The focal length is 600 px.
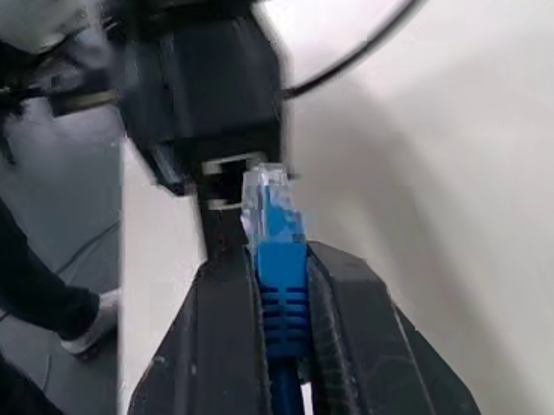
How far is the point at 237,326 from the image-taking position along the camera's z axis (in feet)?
0.231

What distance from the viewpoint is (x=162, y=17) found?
0.179 metres

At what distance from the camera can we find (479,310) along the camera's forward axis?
22.7 cm

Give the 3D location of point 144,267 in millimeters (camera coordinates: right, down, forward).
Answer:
(-71, 32, 313)

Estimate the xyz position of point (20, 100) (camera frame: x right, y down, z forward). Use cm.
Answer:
(-13.5, -5.6, 30.0)

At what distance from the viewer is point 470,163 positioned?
10.74 inches

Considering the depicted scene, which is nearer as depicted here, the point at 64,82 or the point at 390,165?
the point at 64,82

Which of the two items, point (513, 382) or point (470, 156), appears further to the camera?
point (470, 156)

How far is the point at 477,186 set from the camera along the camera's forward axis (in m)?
0.263

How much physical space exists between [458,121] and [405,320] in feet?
0.769

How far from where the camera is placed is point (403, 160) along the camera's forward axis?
11.43 inches

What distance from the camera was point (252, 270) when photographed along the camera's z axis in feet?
0.275

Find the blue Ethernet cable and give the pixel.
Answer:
[273,246]

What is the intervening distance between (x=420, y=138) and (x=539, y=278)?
0.095 meters

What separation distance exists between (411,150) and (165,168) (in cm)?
16.7

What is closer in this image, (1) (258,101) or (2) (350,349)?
(2) (350,349)

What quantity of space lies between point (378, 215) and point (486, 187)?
0.047 m

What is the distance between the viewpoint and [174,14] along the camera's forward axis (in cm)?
17.9
